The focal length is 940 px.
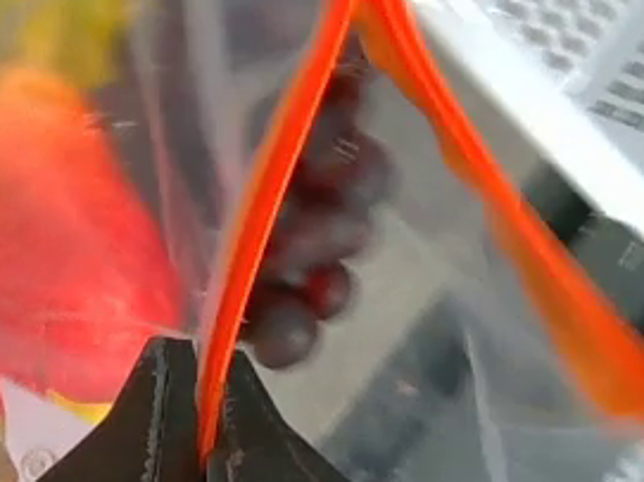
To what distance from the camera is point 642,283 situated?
0.454 m

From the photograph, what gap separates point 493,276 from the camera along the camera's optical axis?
0.420 meters

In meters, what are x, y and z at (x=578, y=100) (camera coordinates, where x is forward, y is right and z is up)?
(0.399, 0.105, 0.058)

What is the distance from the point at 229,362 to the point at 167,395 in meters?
0.015

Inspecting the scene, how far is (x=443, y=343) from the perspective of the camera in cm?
42.0

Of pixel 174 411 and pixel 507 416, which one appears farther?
pixel 507 416

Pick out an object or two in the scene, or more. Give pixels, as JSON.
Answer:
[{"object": "stiffer zipper", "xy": [276, 179]}]

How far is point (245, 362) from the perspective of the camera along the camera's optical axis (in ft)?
0.436

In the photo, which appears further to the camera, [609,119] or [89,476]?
[609,119]

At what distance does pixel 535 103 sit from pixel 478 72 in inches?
0.85

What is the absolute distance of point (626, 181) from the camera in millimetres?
300

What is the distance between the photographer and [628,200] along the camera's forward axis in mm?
300

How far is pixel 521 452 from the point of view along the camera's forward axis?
451 mm

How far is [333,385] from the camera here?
40.0 centimetres

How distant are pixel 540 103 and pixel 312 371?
0.538 feet

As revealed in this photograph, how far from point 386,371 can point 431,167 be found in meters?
0.091

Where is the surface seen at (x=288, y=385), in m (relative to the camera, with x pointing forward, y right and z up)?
(0.391, -0.015, -0.060)
